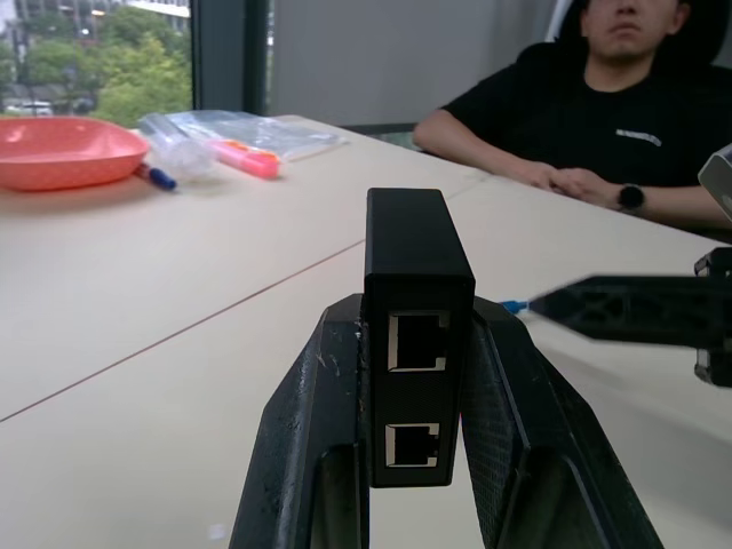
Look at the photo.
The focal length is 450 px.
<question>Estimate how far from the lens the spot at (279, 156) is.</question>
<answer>57.6 centimetres</answer>
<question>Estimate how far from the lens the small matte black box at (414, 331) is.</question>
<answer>8.3 centimetres</answer>
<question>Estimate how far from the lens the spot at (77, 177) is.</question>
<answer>40.3 centimetres</answer>
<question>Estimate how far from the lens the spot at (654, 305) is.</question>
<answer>18.2 centimetres</answer>
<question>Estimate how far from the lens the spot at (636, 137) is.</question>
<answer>81.3 centimetres</answer>
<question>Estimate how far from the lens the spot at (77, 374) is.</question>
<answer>20.9 centimetres</answer>
